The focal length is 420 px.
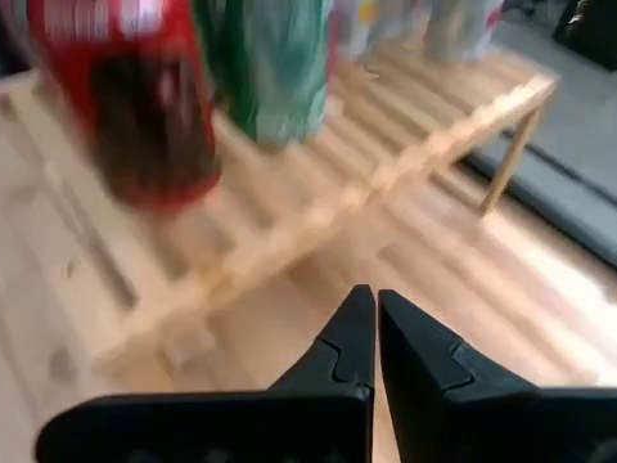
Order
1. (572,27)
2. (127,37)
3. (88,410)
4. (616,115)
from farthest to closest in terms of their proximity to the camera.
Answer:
(572,27) > (616,115) > (127,37) > (88,410)

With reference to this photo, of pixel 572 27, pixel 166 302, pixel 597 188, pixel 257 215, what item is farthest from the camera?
pixel 572 27

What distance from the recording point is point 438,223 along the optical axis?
18.24 inches

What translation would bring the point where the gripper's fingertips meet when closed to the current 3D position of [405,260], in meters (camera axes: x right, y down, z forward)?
(0.082, 0.012, 0.324)

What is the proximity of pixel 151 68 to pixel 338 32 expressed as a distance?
20.5cm

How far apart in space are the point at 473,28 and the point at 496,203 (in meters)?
0.222

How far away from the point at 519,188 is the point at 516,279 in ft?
0.405

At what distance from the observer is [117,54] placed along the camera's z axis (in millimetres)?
164

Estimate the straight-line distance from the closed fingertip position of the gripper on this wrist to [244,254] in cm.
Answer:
13.2

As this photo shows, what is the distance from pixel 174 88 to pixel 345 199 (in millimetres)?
114

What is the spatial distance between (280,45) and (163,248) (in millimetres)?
125

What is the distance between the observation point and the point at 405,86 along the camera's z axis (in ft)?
1.093

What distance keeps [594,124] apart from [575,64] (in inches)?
22.88

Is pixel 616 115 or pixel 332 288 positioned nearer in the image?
pixel 332 288

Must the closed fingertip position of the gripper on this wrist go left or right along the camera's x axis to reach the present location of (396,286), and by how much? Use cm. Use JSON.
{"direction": "right", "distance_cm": 6.9}

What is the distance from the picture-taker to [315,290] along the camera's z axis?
410 mm

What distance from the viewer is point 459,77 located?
34.4 centimetres

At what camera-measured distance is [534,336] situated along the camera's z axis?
1.230 feet

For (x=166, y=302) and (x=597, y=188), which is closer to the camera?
(x=166, y=302)

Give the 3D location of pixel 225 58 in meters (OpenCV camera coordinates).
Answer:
(-0.046, -0.098, 0.240)

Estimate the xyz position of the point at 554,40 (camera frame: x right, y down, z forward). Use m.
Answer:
(1.580, -1.227, 2.520)

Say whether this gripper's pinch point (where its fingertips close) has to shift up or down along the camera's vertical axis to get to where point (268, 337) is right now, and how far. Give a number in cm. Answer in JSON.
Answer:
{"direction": "down", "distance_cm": 7.7}

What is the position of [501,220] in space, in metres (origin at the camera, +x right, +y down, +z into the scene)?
(0.225, -0.013, 0.465)

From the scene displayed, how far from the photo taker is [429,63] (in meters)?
0.356

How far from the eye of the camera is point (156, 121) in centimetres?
18.9

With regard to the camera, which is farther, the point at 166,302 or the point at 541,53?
the point at 541,53

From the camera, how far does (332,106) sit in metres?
0.317
